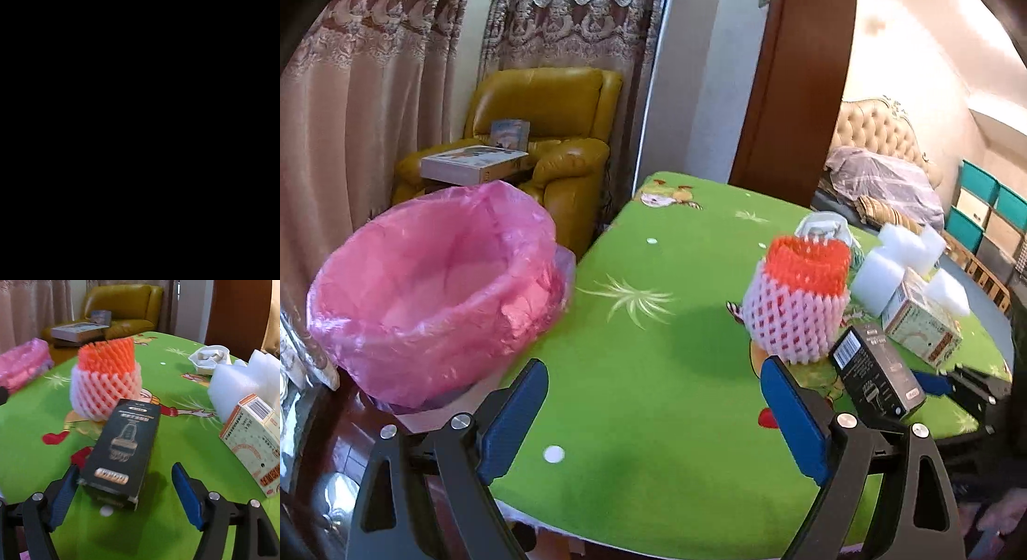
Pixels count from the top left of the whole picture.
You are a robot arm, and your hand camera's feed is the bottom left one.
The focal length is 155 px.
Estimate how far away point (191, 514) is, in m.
0.073
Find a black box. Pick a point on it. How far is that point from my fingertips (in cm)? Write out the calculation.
Where the fingertips would meet: at (127, 469), depth ~ 12.9 cm
Black box: at (124, 452), depth ~ 10.2 cm
Forward = object depth - fingertip depth = 10.2 - 12.9 = -2.7 cm
Right of the fingertips ~ -0.2 cm
Down from the fingertips ~ -1.9 cm
Straight-line distance = sqrt(forward**2 + right**2 + down**2) = sqrt((-2.7)**2 + (-0.2)**2 + (-1.9)**2) = 3.3 cm
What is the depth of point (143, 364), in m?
0.278
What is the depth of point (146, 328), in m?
0.979
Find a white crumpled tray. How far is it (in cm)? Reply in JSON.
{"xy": [211, 358], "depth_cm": 21.9}
